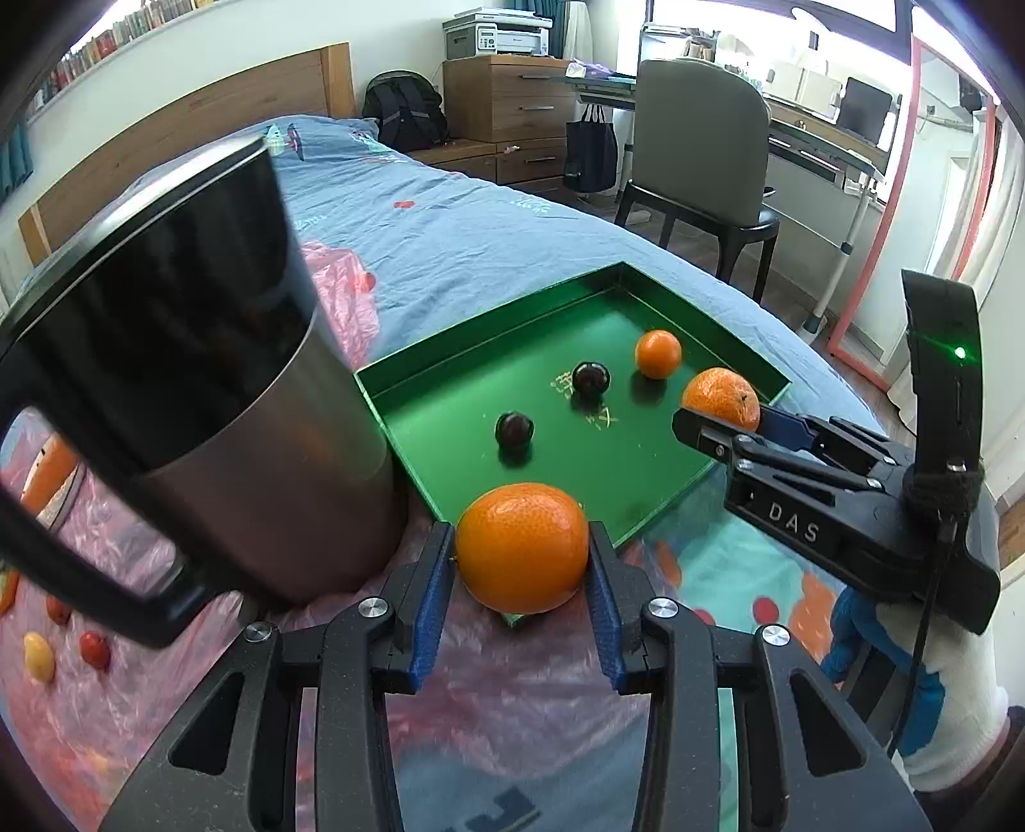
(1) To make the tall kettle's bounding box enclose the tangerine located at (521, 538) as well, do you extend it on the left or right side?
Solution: right
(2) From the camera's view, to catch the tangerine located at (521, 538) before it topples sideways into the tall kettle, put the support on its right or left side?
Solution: left
